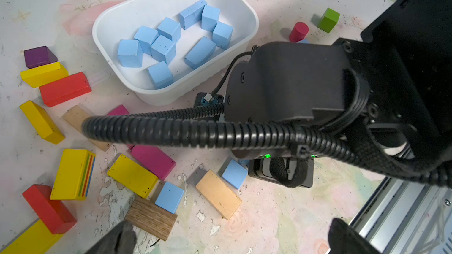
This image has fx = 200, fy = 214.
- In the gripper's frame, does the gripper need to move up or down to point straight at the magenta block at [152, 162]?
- Down.
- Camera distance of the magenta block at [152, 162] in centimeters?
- 27.9 centimeters.
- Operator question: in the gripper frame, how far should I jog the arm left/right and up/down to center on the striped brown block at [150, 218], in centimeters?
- 10.1 centimeters to the left, 14.1 centimeters down.
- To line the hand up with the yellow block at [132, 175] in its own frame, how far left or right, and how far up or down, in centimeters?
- 13.1 centimeters to the left, 10.7 centimeters down.
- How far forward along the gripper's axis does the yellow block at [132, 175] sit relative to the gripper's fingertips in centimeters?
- 13.9 centimeters.
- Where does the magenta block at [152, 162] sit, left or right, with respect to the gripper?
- Left.
